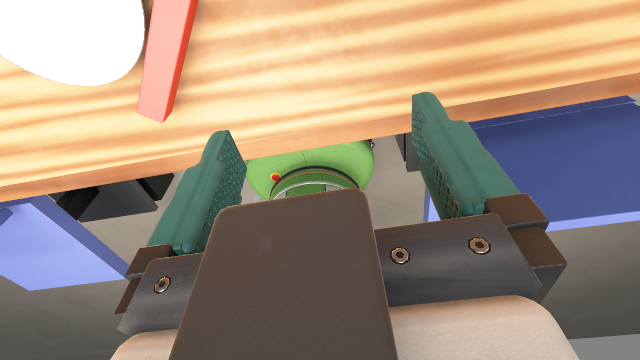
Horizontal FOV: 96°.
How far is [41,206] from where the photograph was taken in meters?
0.85

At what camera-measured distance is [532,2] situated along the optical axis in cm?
27.1

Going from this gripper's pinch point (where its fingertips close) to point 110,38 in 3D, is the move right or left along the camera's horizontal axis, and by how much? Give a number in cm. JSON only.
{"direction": "left", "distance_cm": 20.3}

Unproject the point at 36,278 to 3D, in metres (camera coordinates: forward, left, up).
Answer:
(1.091, 1.073, -0.373)

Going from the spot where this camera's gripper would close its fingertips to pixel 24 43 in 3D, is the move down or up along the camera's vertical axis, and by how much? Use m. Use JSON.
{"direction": "up", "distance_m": 0.108}

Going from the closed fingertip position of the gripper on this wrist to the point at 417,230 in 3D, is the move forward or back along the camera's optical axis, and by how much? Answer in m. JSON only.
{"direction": "back", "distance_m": 0.085}

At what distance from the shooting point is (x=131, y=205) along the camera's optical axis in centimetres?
131.4

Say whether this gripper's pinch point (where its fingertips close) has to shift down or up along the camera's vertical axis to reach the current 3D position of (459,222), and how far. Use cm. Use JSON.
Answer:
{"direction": "down", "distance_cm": 3.5}

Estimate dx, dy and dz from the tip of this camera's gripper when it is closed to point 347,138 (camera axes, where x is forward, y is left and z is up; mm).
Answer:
(214, -34, 29)

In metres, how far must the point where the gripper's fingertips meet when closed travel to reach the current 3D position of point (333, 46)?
0.18

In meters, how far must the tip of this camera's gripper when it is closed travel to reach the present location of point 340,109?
0.20

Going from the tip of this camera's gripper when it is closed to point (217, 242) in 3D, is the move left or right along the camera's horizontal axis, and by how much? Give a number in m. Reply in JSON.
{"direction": "left", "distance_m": 0.020}

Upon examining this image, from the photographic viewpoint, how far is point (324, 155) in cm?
112.5

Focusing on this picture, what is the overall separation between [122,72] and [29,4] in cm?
8.5

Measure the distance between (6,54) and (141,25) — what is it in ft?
0.48

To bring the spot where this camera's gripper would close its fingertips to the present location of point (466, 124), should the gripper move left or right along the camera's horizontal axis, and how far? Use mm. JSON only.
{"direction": "right", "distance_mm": 57}

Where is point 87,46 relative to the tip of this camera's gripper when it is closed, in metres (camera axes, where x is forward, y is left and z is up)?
(0.130, 0.232, 0.108)

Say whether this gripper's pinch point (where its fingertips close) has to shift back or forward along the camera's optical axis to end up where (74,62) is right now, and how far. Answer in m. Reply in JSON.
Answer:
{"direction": "forward", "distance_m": 0.135}

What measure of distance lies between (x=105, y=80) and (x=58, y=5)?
6.9 centimetres

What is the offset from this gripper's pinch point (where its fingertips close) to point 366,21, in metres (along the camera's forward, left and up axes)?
(0.124, -0.044, 0.129)
